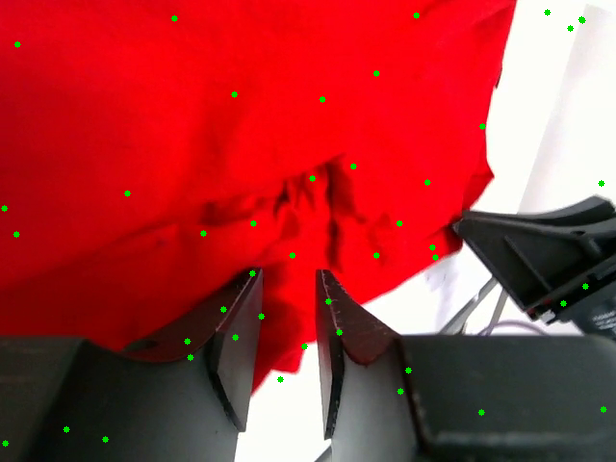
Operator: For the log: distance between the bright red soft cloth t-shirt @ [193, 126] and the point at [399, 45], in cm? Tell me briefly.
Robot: ~11.0cm
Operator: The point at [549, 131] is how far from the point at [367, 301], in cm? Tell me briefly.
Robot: Best guess: 49.5cm.
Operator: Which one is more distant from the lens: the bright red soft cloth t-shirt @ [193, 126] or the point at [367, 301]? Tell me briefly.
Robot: Looks like the point at [367, 301].
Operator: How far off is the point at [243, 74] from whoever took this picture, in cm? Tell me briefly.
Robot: The camera is 11.2cm from the point at [243, 74].
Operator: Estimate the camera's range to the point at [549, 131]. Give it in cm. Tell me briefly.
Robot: I'd estimate 54.4cm.
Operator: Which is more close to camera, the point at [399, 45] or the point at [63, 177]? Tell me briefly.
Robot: The point at [63, 177] is closer to the camera.
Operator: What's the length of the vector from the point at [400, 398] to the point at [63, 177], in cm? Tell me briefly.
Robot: That's roughly 8.5cm.
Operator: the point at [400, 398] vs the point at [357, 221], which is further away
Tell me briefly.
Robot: The point at [357, 221] is the farther one.
